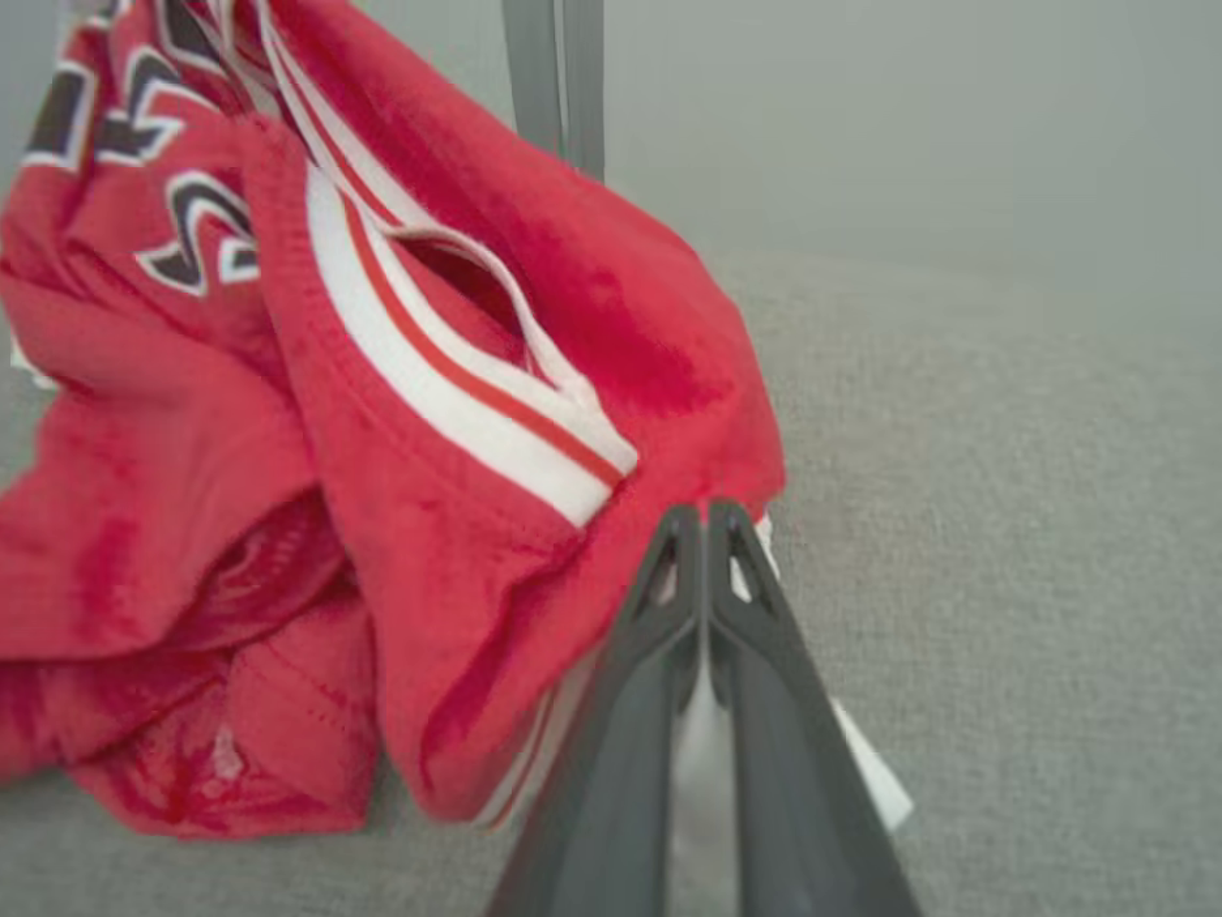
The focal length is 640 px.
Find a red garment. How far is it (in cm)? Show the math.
Position in the image: (298, 250)
Endpoints: (208, 835), (481, 112)
Size in pixels = sqrt((481 - 208)**2 + (835 - 112)**2) = 773 px
Actual size ~ 15.8 cm
Distance = focal length * actual size / size in pixels = 640 * 15.8 / 773 = 13.1 cm
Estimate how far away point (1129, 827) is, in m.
0.147
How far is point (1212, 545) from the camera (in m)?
0.207
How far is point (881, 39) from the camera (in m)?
0.466
